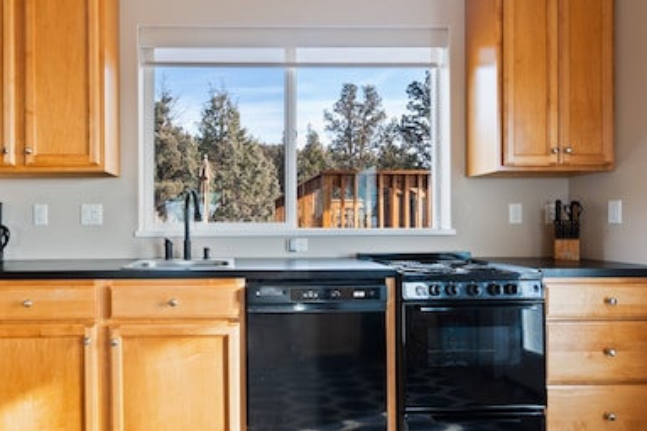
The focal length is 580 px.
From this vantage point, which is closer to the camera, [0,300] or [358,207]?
[0,300]

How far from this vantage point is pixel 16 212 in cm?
295

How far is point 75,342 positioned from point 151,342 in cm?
33

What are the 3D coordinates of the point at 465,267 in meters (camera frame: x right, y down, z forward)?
(0.62, 0.24, 2.72)

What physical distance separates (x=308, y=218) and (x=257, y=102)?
72 centimetres

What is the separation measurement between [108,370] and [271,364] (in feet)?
2.31

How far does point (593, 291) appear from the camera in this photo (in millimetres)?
2717

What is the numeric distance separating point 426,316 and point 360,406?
479 millimetres

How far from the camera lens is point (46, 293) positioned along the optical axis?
235 cm

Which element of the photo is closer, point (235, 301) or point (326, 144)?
point (235, 301)

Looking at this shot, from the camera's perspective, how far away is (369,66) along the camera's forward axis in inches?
133

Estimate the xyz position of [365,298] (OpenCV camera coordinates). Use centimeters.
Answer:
(17, 36, 254)

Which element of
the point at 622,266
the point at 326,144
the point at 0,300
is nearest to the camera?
the point at 0,300

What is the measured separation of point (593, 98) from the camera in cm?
308

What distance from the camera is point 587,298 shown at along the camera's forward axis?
2.71 metres

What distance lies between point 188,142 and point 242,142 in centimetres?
31

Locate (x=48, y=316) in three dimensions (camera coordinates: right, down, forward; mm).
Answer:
(-1185, 436, 2343)

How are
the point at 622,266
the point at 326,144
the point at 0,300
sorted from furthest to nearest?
1. the point at 326,144
2. the point at 622,266
3. the point at 0,300

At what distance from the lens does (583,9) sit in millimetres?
3093

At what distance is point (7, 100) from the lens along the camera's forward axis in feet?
8.45

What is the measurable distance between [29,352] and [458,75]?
2.64 metres

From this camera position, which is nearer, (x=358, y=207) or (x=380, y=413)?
(x=380, y=413)

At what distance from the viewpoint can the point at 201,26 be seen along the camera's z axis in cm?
317
